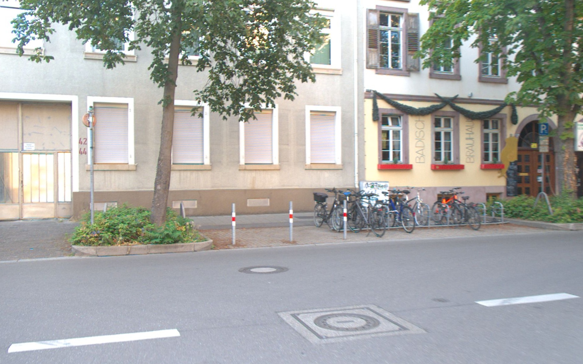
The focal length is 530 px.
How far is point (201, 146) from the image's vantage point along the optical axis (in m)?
18.6

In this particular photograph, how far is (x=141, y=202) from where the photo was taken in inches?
698

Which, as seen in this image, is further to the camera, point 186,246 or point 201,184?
point 201,184

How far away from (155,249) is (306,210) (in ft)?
29.2

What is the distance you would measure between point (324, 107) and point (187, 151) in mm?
5343

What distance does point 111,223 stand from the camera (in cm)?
1170

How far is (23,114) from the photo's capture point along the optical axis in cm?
1717

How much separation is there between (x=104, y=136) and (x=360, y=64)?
9.74m

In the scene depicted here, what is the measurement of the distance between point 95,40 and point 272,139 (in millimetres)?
9284

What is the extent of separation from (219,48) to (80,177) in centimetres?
774

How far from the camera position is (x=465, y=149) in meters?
22.1

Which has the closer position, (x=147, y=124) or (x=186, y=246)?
(x=186, y=246)

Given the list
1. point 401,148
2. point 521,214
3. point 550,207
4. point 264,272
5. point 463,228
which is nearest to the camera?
point 264,272

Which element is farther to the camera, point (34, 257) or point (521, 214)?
point (521, 214)

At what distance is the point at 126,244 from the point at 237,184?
7.74 m

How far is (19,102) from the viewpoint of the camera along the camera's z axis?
17065 millimetres

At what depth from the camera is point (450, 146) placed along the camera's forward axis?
74.0 ft

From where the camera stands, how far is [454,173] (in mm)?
21941

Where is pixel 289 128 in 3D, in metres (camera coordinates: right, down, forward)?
(-0.08, -1.87, 19.48)

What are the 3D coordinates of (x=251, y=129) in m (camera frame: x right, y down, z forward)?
(-1.44, -1.80, 19.18)

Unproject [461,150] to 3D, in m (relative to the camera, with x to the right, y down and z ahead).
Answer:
(7.13, -1.28, 22.05)

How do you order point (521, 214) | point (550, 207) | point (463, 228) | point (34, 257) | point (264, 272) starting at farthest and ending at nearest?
1. point (521, 214)
2. point (550, 207)
3. point (463, 228)
4. point (34, 257)
5. point (264, 272)

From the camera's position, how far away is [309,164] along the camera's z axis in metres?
19.8
